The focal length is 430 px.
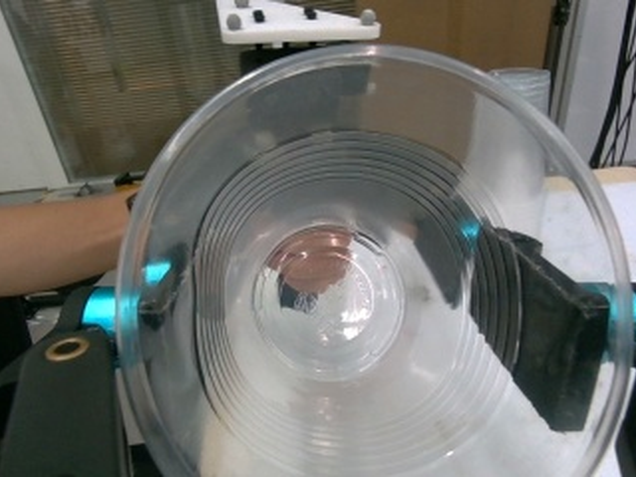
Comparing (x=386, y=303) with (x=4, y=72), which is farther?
(x=4, y=72)

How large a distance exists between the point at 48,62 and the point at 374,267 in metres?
2.535

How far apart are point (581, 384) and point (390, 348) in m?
0.060

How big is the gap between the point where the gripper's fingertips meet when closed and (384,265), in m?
0.034

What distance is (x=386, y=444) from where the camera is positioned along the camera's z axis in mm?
114

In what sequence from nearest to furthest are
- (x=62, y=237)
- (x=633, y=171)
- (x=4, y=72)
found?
(x=62, y=237) < (x=633, y=171) < (x=4, y=72)

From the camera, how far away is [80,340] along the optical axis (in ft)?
0.220

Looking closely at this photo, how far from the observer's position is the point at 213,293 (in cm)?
11.9

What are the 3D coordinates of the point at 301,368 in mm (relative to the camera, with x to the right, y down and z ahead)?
(-5, 38, 126)

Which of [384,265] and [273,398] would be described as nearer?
[273,398]

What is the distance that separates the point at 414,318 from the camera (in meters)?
0.134

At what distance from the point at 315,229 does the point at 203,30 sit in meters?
2.247

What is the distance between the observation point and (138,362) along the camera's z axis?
2.96 inches

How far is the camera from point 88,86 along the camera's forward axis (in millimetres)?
2159

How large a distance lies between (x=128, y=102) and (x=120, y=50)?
0.251 metres

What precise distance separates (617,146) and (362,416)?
134.5cm

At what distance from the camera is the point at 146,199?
85 millimetres

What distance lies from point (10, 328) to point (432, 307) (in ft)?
1.703

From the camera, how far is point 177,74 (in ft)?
7.109

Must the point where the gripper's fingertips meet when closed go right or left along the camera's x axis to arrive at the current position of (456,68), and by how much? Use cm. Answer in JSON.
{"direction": "right", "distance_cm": 2.5}

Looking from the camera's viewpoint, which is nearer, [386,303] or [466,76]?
[466,76]

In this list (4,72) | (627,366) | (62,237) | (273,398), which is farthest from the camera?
(4,72)

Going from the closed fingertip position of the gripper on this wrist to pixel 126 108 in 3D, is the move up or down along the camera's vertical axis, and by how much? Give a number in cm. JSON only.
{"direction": "up", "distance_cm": 69.1}

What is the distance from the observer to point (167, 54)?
2.116m

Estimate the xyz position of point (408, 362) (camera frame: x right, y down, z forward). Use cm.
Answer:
(2.6, 3.6, 12.7)

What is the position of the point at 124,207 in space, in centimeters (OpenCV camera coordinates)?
(-16.6, -2.6, 36.4)

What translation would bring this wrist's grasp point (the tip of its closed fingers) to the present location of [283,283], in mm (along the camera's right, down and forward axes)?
(-16, 7, 21)
